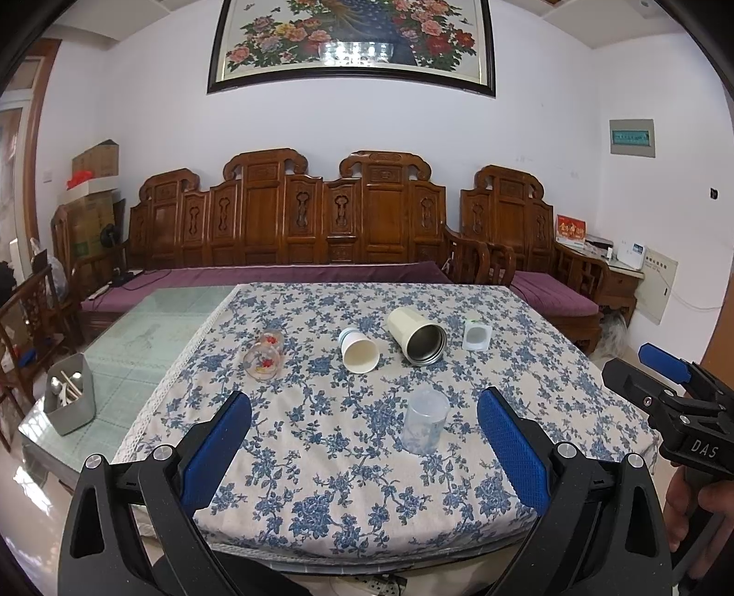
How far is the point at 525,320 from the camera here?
755 millimetres

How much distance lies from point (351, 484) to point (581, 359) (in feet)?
2.055

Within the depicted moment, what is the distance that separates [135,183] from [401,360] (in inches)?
84.76

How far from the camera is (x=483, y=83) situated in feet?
4.331

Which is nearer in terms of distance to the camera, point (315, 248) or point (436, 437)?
point (436, 437)

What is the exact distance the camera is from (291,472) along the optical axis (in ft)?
1.036

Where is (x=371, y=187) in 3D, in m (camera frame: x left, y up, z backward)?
(-0.025, 0.628, -1.530)

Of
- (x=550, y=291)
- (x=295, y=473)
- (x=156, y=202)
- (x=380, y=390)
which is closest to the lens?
(x=295, y=473)

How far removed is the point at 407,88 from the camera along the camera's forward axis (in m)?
1.352

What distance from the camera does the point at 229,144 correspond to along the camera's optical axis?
1.415 metres

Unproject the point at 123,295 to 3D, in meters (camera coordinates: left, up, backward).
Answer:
(1.265, 0.034, -1.080)

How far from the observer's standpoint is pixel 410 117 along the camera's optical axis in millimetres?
1425

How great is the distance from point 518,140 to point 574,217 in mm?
700

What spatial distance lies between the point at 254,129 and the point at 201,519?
180.5 cm

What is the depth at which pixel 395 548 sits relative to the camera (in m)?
0.235

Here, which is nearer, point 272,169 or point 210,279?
point 210,279

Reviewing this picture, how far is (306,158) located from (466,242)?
99.8cm

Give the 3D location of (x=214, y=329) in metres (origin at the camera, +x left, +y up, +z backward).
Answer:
(0.387, -0.076, -0.643)

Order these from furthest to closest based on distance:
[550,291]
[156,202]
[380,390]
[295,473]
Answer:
[156,202]
[550,291]
[380,390]
[295,473]

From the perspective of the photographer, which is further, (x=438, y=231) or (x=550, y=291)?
(x=438, y=231)

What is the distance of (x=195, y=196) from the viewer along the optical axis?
4.811ft

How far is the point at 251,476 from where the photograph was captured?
298 millimetres

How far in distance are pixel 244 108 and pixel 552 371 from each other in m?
1.938
